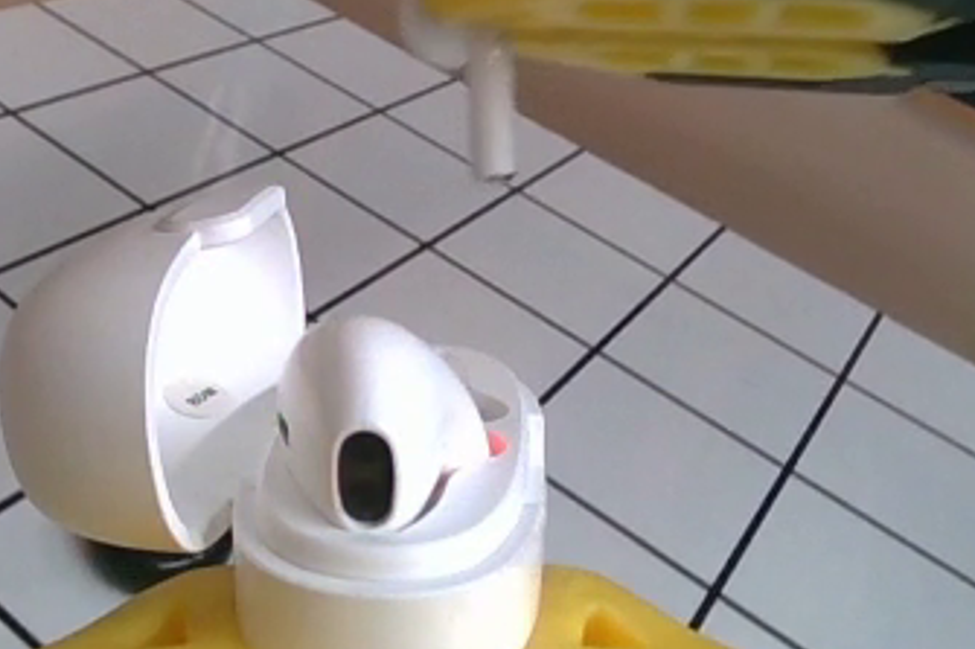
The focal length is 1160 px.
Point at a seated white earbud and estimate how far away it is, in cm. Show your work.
Location: (376, 417)
Edges: (302, 340), (433, 496)
Span in the image = √((433 − 302)² + (496 − 340)²) = 204 px
Real span ≈ 1.3 cm
Depth = focal length × real span ÷ span in the image = 1160 × 1.3 ÷ 204 = 7.4 cm
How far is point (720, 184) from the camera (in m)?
0.754
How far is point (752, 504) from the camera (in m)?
0.484
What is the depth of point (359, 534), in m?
0.071
